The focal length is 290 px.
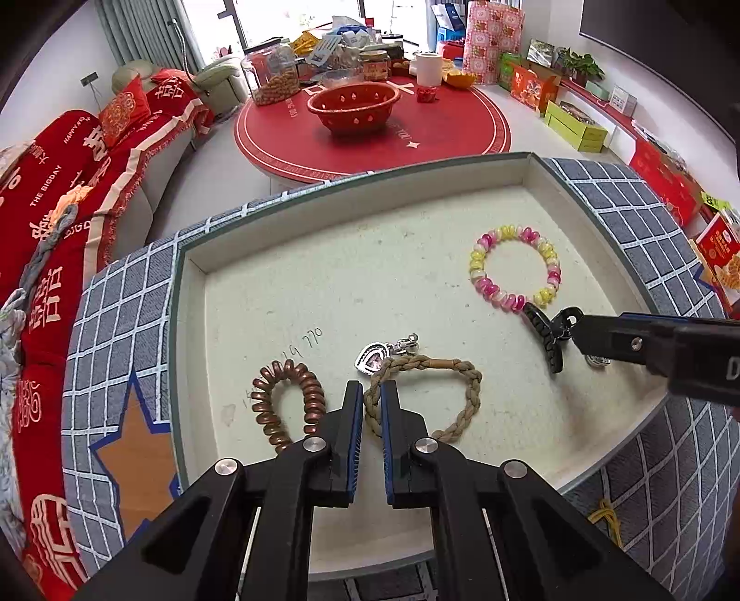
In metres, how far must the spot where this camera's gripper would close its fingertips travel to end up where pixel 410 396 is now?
0.024

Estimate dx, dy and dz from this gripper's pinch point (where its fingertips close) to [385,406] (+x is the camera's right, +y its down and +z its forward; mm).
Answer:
(5, -2, -29)

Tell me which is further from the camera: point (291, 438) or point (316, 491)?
point (291, 438)

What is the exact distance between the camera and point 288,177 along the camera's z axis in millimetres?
432

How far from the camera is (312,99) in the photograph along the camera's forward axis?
446mm

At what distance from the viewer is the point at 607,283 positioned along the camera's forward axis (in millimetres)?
155

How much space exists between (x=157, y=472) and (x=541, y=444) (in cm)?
24.3

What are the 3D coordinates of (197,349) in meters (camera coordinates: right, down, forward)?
(-0.115, 0.021, 0.160)

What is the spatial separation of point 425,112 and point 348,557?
711mm

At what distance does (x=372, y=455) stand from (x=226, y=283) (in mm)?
153

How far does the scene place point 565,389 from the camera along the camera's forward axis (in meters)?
0.134

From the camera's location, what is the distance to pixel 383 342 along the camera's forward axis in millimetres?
157

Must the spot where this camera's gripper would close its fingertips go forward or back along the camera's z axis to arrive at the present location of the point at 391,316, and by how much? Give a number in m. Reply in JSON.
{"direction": "forward", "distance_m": 0.033}

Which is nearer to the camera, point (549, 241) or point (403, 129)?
point (549, 241)

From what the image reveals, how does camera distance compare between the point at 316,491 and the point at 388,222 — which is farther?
the point at 388,222

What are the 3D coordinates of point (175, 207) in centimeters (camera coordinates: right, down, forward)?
(-105.4, -58.0, 116.9)

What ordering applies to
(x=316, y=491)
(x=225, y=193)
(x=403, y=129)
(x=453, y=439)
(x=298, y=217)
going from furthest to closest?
(x=225, y=193) > (x=403, y=129) > (x=298, y=217) > (x=453, y=439) > (x=316, y=491)

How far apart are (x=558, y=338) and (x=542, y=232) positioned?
9.7cm

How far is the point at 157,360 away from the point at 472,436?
0.720ft

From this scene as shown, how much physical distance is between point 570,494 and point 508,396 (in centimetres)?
7.3

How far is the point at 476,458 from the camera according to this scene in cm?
12.5

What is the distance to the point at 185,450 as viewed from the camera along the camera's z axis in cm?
11.3

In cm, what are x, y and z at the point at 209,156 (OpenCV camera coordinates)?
(-102.5, -99.9, 136.9)

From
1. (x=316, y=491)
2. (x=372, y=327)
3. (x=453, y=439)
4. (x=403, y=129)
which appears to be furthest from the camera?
(x=403, y=129)

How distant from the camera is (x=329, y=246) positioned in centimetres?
19.2

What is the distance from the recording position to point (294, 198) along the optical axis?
17.5cm

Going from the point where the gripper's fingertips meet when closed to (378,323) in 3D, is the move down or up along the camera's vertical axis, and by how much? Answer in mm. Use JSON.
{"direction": "up", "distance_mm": 31}
